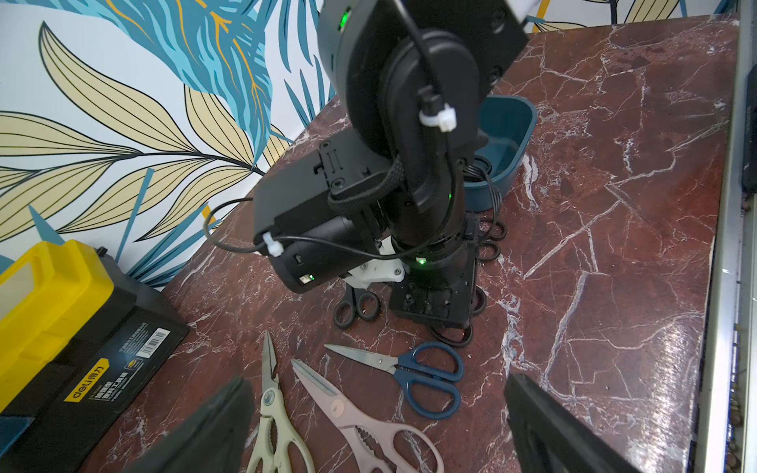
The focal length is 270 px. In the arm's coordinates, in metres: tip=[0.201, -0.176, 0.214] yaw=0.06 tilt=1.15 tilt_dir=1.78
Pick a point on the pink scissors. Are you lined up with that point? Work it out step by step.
Pink scissors: at (348, 418)
Spot straight below the gripper: (448, 427)
Offset right in the picture ≈ -0.101 m
Offset up in the picture ≈ 0.009 m
Picture right, in the arm's axes = (cos(yaw), sin(yaw)) = (cos(0.06), sin(0.06)) = (0.998, 0.060)
Picture up, in the arm's axes = (-sin(yaw), cos(yaw)) = (-0.060, 0.998)
Move = offset right × picture right + offset up × picture up = -0.101 × (0.998, 0.060) + 0.009 × (-0.060, 0.998) = (-0.101, 0.003) m
Target = tip + move = (0.201, -0.176) + (-0.101, 0.003) = (0.100, -0.173) m
Distance to move = √((-0.101)² + 0.003²) = 0.101 m
Lined up (within 0.02 m)? 0.101 ≥ 0.02, so no
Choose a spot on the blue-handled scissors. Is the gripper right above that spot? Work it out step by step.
Blue-handled scissors: at (411, 373)
Spot straight below the gripper: (448, 427)
Offset right in the picture ≈ -0.029 m
Offset up in the picture ≈ 0.044 m
Picture right, in the arm's axes = (cos(yaw), sin(yaw)) = (cos(0.06), sin(0.06)) = (0.998, 0.060)
Picture up, in the arm's axes = (-sin(yaw), cos(yaw)) = (-0.060, 0.998)
Move = offset right × picture right + offset up × picture up = -0.029 × (0.998, 0.060) + 0.044 × (-0.060, 0.998) = (-0.032, 0.042) m
Target = tip + move = (0.201, -0.176) + (-0.032, 0.042) = (0.169, -0.134) m
Distance to move = √((-0.032)² + 0.042²) = 0.053 m
Lined up (within 0.02 m)? 0.053 ≥ 0.02, so no
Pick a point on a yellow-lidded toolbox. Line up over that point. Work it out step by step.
Yellow-lidded toolbox: at (90, 329)
Spot straight below the gripper: (448, 427)
Offset right in the picture ≈ -0.398 m
Offset up in the picture ≈ 0.095 m
Picture right, in the arm's axes = (cos(yaw), sin(yaw)) = (cos(0.06), sin(0.06)) = (0.998, 0.060)
Picture up, in the arm's axes = (-sin(yaw), cos(yaw)) = (-0.060, 0.998)
Move = offset right × picture right + offset up × picture up = -0.398 × (0.998, 0.060) + 0.095 × (-0.060, 0.998) = (-0.403, 0.071) m
Target = tip + move = (0.201, -0.176) + (-0.403, 0.071) = (-0.202, -0.105) m
Distance to move = √((-0.403)² + 0.071²) = 0.409 m
Lined up already (within 0.02 m)? 0.409 ≥ 0.02, so no
